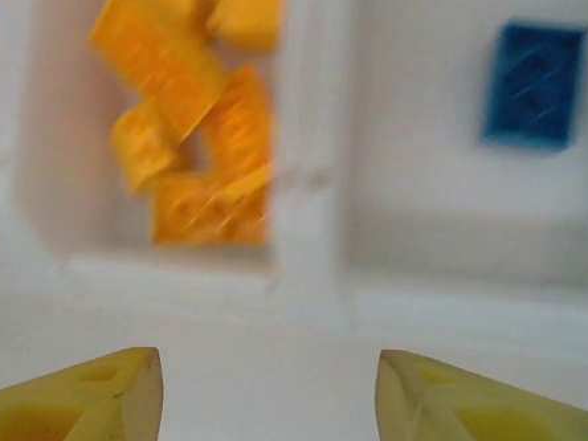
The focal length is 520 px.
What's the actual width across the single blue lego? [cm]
3.2 centimetres
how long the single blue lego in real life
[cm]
4.9 centimetres
